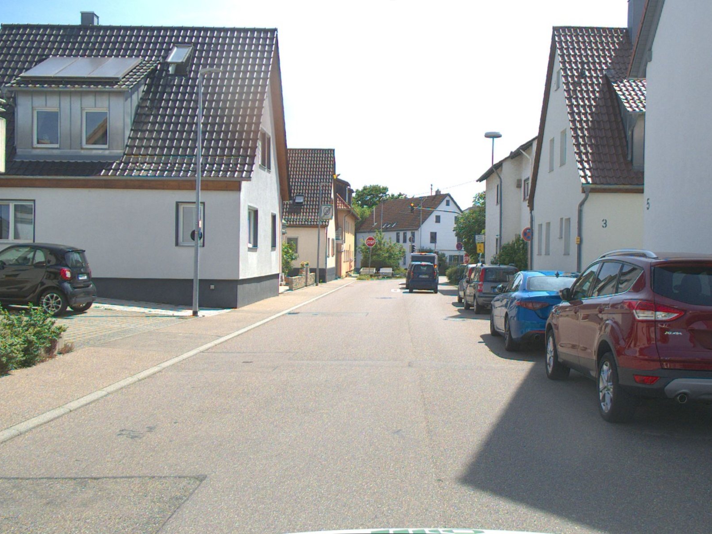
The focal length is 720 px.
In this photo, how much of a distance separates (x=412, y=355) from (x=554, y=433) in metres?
5.41

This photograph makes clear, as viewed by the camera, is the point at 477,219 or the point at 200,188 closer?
the point at 200,188

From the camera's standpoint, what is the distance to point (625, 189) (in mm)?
21139

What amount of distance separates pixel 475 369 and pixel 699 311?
453 cm

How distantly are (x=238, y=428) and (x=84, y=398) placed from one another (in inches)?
99.4

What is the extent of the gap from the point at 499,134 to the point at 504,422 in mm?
55436

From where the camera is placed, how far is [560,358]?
31.3 feet

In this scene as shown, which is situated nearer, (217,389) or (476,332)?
(217,389)

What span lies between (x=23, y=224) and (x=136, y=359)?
17.4m

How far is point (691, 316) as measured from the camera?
6.02 m

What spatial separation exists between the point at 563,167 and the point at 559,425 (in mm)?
18796

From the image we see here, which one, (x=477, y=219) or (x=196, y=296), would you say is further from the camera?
(x=477, y=219)

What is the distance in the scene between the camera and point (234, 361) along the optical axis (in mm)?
11540

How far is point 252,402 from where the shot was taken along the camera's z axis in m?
8.15

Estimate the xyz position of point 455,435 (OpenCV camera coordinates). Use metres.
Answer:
(0.91, 1.46, 6.52)

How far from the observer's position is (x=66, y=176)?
22976mm

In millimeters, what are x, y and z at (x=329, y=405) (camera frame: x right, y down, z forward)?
(-291, 1451, 7914)

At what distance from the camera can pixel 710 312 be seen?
6.36 m

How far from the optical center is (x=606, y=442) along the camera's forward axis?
6.33 m

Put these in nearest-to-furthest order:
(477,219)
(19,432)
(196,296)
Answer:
(19,432)
(196,296)
(477,219)

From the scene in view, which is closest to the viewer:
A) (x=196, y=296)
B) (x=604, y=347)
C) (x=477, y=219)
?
(x=604, y=347)

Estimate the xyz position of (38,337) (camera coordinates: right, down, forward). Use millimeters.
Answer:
(-4423, 946, 10269)

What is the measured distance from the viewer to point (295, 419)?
7.18 m
